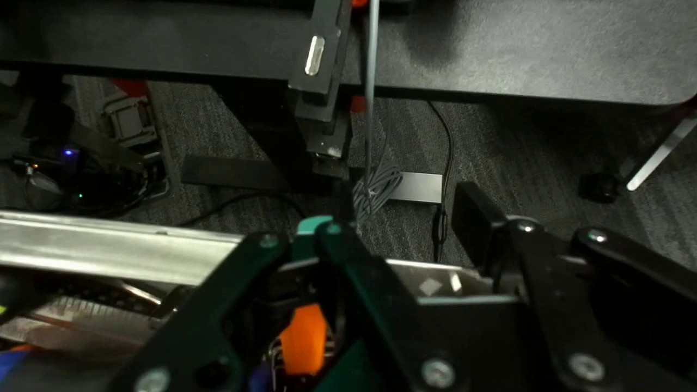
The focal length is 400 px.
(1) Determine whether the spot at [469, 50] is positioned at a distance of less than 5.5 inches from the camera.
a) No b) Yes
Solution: a
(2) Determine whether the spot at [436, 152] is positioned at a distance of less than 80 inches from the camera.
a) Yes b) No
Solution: a
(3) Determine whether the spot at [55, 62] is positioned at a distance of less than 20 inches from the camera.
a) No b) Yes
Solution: b
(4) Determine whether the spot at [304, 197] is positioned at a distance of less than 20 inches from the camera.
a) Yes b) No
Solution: b
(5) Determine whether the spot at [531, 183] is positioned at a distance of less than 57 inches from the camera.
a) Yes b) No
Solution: a
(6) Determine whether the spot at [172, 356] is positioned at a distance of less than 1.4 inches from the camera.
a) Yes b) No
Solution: b
